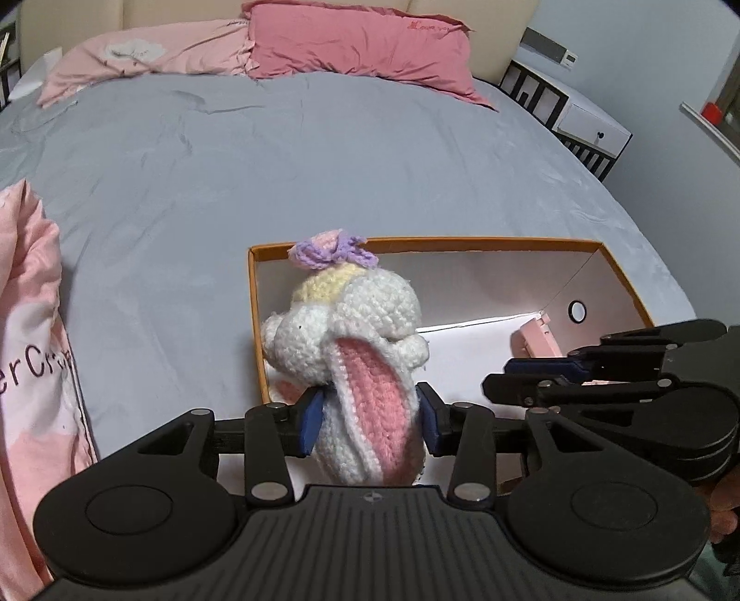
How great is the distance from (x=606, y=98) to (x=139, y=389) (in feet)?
6.41

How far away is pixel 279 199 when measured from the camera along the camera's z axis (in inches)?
15.12

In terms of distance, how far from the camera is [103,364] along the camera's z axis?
22.0cm

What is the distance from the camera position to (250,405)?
242mm

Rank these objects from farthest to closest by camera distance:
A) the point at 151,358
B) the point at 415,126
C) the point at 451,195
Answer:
the point at 415,126 > the point at 451,195 > the point at 151,358

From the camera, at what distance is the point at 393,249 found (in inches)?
8.13

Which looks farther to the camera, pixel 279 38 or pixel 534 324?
pixel 279 38

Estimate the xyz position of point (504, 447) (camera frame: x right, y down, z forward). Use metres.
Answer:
(0.039, 0.041, 0.090)

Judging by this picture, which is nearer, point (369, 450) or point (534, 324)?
point (369, 450)

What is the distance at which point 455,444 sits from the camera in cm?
10.0

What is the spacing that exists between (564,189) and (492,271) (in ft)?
1.76

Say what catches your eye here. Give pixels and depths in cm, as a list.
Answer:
- white bedside cabinet (588, 124): 96.1 cm
- grey bed sheet (323, 162): 45.1 cm
- orange box (462, 241): 21.7 cm
- white crochet bunny (356, 333): 12.1 cm

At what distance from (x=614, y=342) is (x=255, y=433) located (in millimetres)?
198

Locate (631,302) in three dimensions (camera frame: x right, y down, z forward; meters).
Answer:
(0.231, -0.006, 0.243)

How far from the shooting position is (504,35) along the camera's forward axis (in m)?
0.93

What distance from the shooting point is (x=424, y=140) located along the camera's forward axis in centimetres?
56.7

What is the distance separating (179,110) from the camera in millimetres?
477

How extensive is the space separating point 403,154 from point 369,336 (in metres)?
0.47
